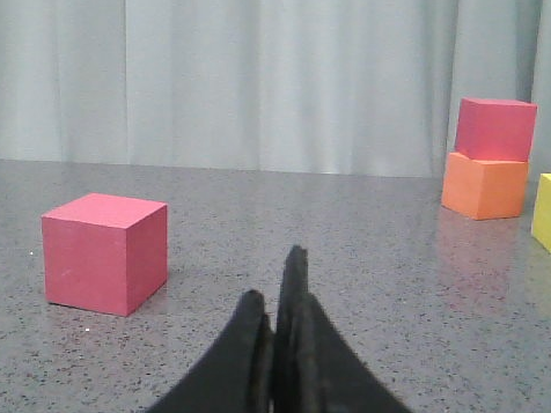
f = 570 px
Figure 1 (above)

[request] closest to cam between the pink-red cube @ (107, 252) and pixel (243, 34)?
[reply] the pink-red cube @ (107, 252)
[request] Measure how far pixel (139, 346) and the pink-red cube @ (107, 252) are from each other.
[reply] approximately 6.4 centimeters
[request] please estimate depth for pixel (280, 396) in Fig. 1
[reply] approximately 10.2 centimeters
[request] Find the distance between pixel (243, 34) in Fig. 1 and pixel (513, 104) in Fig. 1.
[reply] approximately 35.1 centimeters
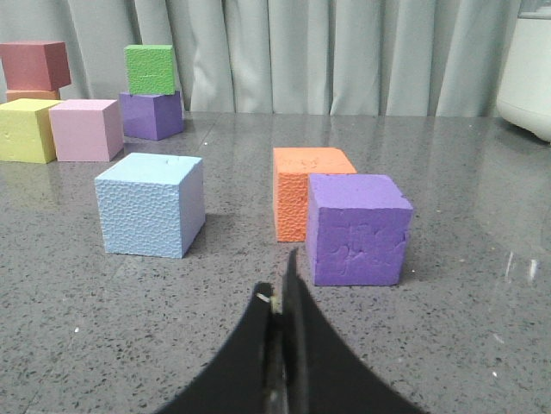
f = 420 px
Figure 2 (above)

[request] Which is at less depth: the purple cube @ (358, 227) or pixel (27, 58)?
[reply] the purple cube @ (358, 227)
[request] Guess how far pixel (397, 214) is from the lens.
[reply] approximately 26.4 centimeters
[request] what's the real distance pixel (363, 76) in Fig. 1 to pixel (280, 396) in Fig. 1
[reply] approximately 69.5 centimeters
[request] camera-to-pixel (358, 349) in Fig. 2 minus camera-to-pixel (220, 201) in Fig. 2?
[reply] approximately -17.8 centimeters
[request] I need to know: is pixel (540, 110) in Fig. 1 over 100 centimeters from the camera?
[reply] no
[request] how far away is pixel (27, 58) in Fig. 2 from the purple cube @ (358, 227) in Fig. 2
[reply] approximately 52.3 centimeters
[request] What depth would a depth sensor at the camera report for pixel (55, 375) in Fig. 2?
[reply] approximately 21.3 centimeters
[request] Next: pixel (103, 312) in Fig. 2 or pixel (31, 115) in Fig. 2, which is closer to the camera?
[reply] pixel (103, 312) in Fig. 2
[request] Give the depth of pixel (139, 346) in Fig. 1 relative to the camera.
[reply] approximately 33.6 centimeters
